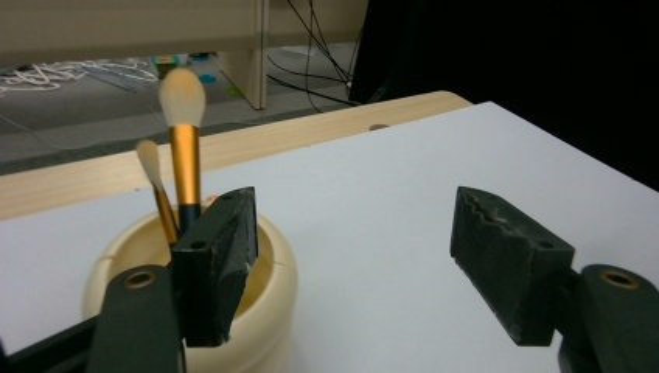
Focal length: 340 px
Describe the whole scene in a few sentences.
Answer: Two dark gripper jaws reach over a white tabletop with a light wood edge, and a cream round holder with two brushes in it stands at the left. Behind the table, cables and some clutter lie on a grey floor beneath a beige piece of furniture. The upper right of the view is very dark.
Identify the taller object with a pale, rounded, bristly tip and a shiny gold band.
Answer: It is a brush that looks like a makeup brush.
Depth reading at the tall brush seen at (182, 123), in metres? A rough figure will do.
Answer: I'd estimate 0.19 metres.
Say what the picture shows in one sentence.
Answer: The picture shows an open gripper over a white table, next to a cream container holding two brushes.
